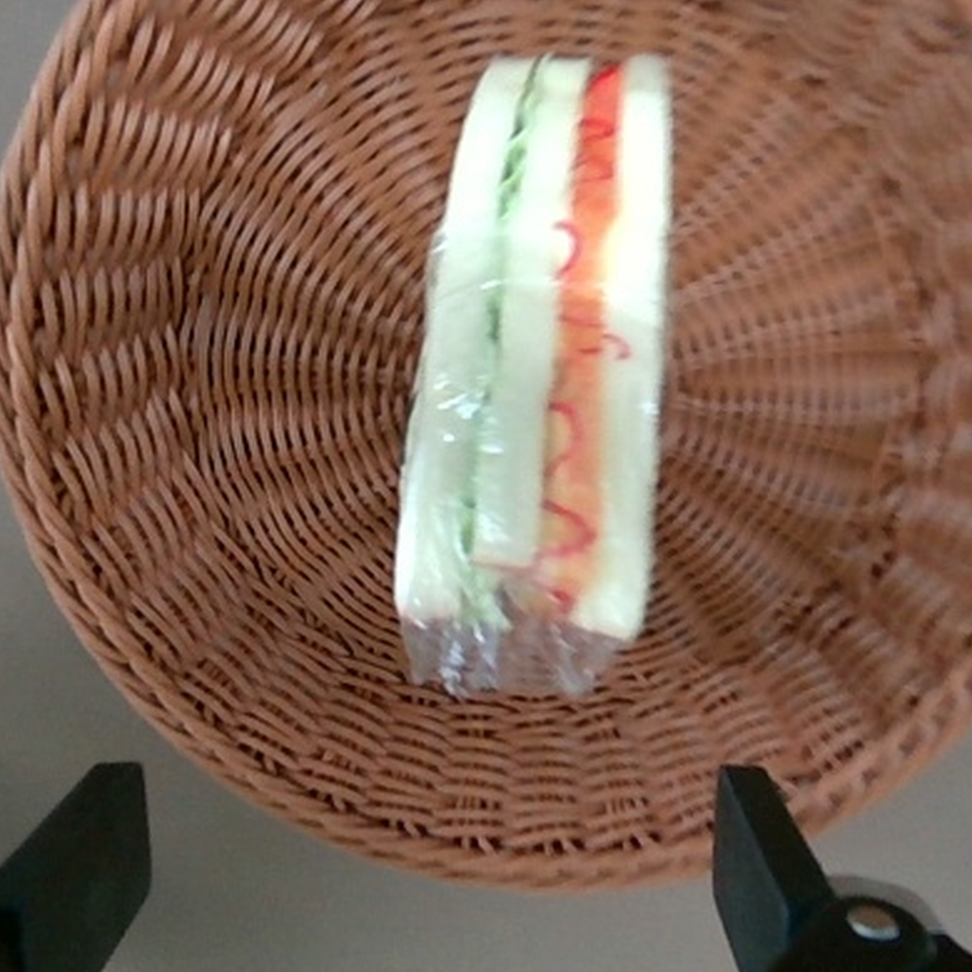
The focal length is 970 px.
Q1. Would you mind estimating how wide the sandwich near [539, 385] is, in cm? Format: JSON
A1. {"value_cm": 5.1}

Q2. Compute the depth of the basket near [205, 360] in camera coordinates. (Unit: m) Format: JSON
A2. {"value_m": 0.292}

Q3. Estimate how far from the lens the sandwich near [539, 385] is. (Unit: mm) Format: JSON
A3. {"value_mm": 198}

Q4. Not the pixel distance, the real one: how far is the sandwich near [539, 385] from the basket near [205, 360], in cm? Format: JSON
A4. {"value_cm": 13.7}

